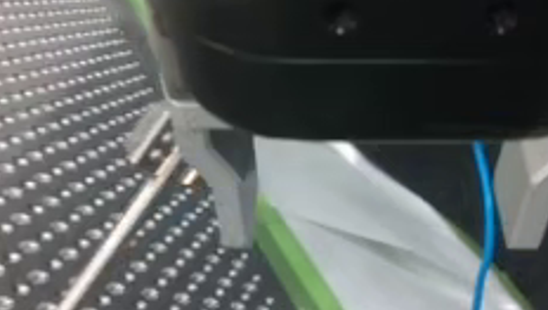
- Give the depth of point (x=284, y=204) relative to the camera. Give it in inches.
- 22.9 in.
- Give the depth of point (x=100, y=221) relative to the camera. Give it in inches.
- 15.7 in.
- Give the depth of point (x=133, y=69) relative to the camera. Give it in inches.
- 24.4 in.
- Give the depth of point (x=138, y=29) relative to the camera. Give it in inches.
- 28.1 in.
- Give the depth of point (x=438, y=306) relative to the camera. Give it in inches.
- 24.9 in.
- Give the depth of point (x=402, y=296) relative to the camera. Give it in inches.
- 23.0 in.
